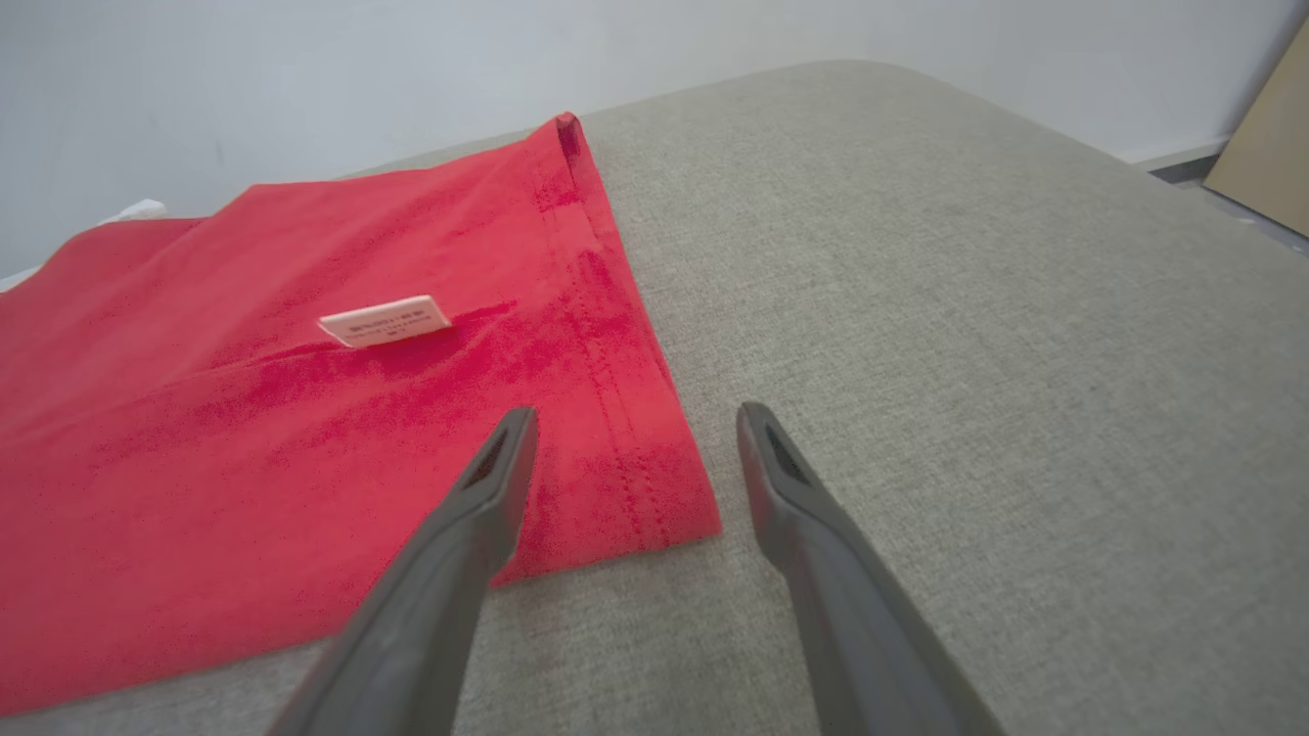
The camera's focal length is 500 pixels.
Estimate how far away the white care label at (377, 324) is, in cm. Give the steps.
Actual size ≈ 3.1 cm
Edges: (330, 335), (442, 310)
Size in the image = √((442 - 330)² + (335 - 310)²) = 115 px
Depth = focal length × actual size / size in the image = 500 × 3.1 / 115 = 13.5 cm
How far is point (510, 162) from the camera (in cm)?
21.6
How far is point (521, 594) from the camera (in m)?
0.11
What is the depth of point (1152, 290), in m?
0.15
